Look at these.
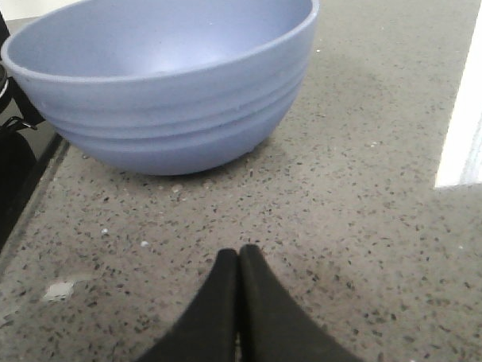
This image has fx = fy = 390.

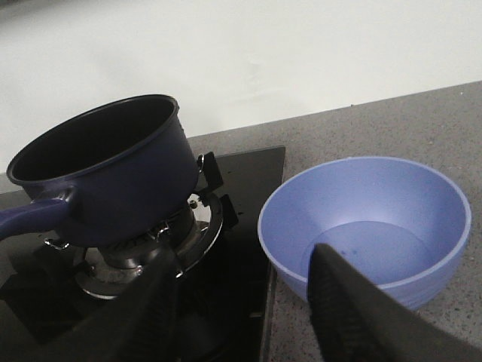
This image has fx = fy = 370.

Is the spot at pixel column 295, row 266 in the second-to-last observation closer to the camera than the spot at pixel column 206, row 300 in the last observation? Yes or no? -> yes
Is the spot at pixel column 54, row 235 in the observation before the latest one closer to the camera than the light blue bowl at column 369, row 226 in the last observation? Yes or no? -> yes
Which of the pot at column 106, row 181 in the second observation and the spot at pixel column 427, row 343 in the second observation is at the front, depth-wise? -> the spot at pixel column 427, row 343 in the second observation
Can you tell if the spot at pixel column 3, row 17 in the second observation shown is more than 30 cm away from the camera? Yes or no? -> yes
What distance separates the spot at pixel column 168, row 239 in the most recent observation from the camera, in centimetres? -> approximately 36.6 cm
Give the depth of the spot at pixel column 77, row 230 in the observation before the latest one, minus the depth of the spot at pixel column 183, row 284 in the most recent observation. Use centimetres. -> -17.6 cm
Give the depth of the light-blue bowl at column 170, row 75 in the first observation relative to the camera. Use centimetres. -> approximately 13.1 cm
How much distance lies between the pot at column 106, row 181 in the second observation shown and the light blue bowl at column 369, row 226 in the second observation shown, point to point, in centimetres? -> approximately 22.9 cm
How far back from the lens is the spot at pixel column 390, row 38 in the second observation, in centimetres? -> approximately 54.7 cm
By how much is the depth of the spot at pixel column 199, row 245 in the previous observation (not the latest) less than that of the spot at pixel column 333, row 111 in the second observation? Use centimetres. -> 41.8 cm
